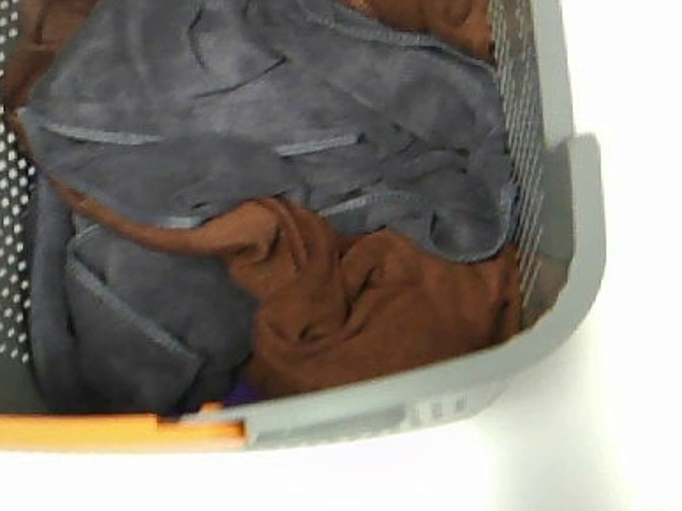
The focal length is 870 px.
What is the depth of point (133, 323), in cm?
41.4
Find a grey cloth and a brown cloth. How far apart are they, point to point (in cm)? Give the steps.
Grey cloth: pixel (141, 330), depth: about 41.3 cm
Brown cloth: pixel (443, 4), depth: about 44.1 cm
Gap in the image plane: about 22.0 cm
Depth gap = 44.1 - 41.3 = 2.8 cm
Straight-line distance = sqrt(gap in the image plane^2 + depth gap^2) = sqrt(22.0^2 + 2.8^2) = 22.2 cm
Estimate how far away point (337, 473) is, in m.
0.456
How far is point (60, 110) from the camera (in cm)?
43.6
